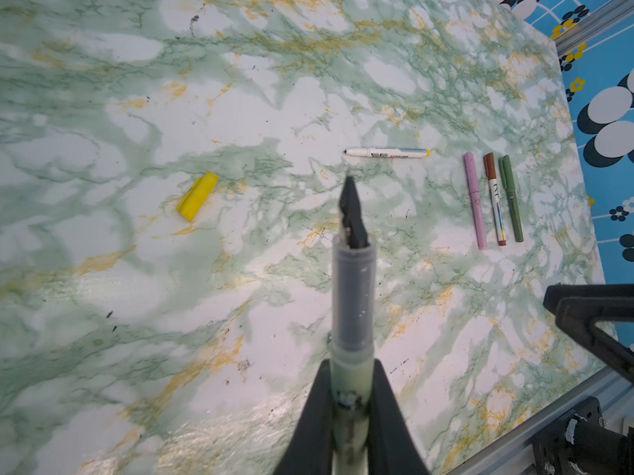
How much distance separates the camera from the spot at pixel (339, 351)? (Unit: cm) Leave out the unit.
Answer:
6.3
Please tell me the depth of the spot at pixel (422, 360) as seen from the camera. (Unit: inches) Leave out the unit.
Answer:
11.9
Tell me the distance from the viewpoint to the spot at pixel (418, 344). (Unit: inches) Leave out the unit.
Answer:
11.9
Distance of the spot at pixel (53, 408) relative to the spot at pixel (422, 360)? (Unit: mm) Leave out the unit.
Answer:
307
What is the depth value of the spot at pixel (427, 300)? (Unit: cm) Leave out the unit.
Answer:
31.5
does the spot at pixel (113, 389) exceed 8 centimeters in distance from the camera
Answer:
yep
